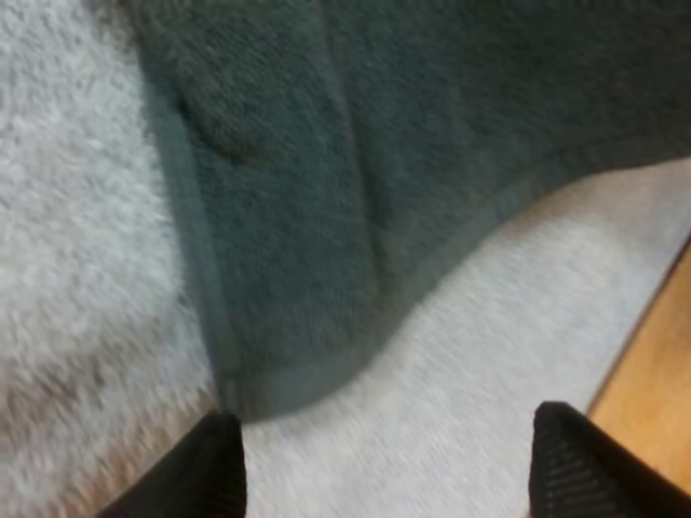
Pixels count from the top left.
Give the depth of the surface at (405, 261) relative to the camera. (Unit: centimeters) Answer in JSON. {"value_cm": 21.2}
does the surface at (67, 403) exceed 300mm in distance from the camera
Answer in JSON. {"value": false}
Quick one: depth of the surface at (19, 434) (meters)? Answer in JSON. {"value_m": 0.145}
